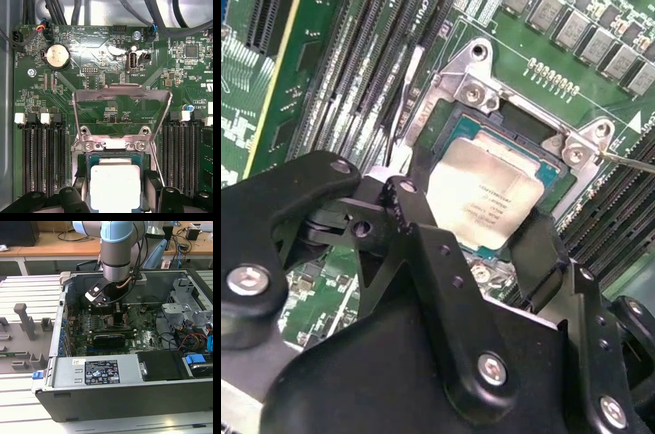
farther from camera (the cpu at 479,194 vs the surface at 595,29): the cpu at 479,194
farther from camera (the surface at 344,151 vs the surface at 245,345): the surface at 344,151
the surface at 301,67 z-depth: 4.7 inches
